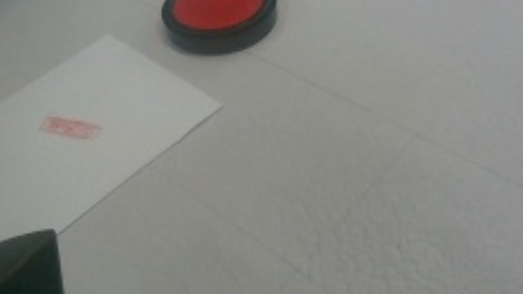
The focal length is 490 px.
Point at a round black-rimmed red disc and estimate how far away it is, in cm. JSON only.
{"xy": [218, 10], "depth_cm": 28.5}
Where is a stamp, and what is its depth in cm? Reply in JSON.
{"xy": [63, 126], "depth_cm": 26.1}
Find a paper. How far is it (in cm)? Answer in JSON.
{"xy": [7, 180], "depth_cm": 24.4}
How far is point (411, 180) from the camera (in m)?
0.219
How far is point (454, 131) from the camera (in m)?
0.233
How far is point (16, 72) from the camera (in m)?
0.291
